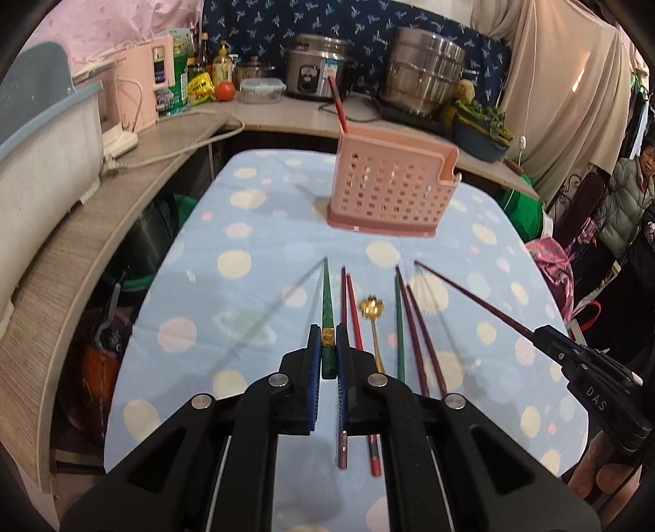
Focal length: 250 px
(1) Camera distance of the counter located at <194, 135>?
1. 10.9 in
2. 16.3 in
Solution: 2
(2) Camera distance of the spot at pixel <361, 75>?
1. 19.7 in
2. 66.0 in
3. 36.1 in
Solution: 3
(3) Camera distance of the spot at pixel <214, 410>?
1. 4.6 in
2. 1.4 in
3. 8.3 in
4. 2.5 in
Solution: 4
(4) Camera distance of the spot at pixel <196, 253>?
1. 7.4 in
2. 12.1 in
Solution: 2
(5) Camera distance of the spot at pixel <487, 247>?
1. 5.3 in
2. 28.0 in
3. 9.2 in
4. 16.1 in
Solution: 4
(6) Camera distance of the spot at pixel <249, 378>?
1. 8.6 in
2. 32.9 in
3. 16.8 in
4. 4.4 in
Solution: 1
